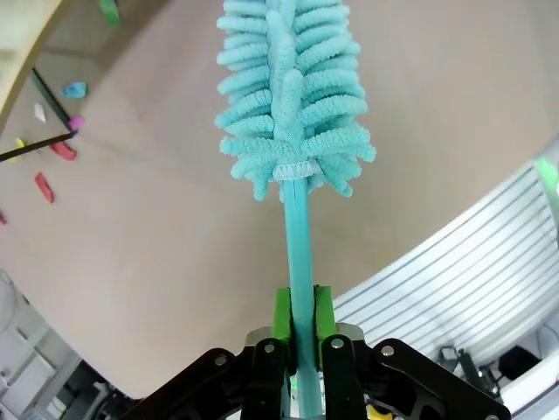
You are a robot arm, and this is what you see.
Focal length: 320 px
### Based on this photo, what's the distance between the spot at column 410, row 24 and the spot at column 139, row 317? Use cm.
54.2 cm

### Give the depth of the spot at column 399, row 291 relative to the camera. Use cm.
55.4 cm

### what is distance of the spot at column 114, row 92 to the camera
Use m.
0.326 m

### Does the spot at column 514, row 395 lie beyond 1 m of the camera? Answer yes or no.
no

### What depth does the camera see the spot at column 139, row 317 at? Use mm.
452 mm

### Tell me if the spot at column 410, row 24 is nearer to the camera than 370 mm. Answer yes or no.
yes

